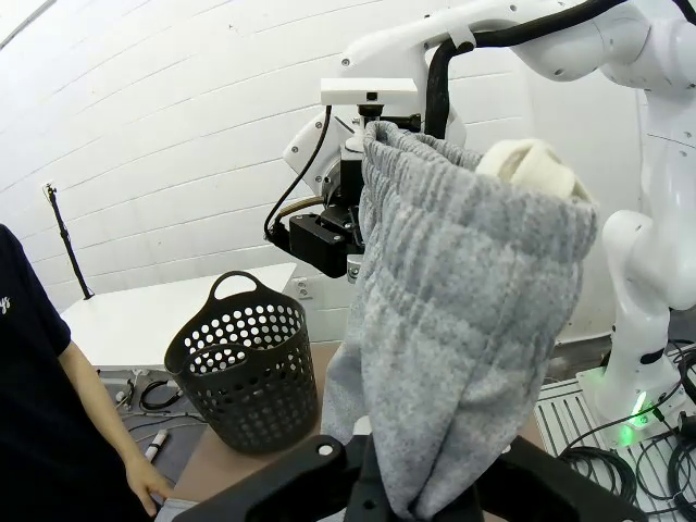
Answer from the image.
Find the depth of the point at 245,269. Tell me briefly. I'd estimate 6.4 feet.
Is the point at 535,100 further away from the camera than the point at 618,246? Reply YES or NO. YES
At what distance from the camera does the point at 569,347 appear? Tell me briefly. Its depth is about 6.3 feet.
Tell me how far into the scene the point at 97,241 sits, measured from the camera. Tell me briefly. Estimated at 6.7 feet.
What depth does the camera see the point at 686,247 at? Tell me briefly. Roughly 1.4 feet from the viewpoint.
